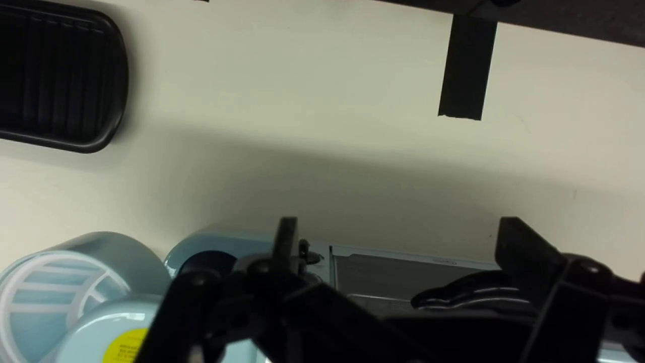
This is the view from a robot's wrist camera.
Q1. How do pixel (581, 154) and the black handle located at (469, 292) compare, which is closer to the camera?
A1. black handle located at (469, 292)

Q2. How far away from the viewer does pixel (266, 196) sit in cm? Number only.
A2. 44.6

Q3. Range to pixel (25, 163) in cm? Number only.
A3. 44.3

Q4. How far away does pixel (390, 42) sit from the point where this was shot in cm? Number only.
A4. 41.3

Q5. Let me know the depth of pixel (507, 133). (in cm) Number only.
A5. 42.9

